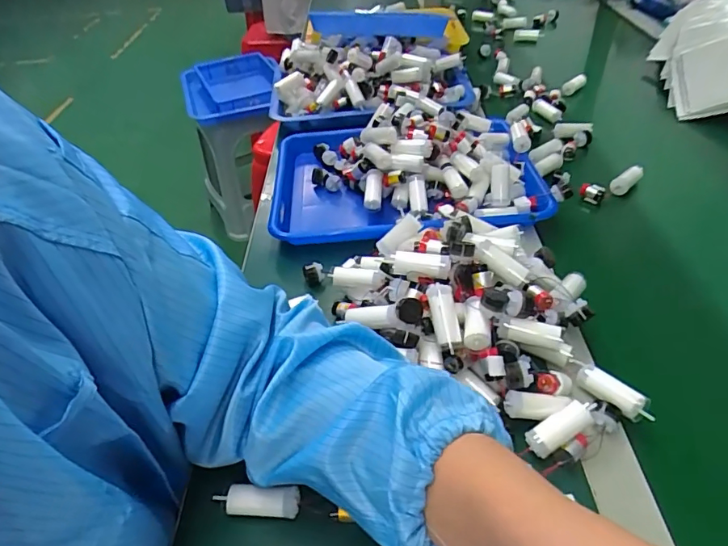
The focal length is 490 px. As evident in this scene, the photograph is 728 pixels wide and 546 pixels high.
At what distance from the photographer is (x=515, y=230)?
48.1 centimetres

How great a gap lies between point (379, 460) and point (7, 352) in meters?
0.178

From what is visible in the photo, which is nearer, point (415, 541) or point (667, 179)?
point (415, 541)

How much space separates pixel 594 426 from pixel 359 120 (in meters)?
0.566

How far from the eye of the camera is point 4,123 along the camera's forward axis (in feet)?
0.671

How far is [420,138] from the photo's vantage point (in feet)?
1.970

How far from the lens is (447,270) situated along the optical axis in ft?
1.398

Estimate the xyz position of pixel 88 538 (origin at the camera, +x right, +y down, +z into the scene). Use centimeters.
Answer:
(-12.6, 12.1, 22.3)

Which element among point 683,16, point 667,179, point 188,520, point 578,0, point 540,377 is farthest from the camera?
point 578,0

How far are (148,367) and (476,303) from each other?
0.259 meters

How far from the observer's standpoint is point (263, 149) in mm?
1486

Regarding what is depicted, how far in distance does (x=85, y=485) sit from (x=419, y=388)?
0.160 metres

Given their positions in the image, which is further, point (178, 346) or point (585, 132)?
point (585, 132)

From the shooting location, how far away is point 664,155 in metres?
0.803

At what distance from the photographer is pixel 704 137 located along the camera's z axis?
30.14 inches

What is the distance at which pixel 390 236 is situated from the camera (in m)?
0.508

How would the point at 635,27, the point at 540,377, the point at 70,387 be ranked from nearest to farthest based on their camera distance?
the point at 70,387, the point at 540,377, the point at 635,27

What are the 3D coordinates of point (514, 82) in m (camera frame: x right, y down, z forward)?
(0.266, -0.337, 0.860)

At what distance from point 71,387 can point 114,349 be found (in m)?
0.029

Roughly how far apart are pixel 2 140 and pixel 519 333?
35.7cm

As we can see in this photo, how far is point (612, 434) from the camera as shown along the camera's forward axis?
14.66 inches

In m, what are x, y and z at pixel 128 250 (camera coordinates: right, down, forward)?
(-0.117, -0.011, 0.242)

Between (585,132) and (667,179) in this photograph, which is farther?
(667,179)
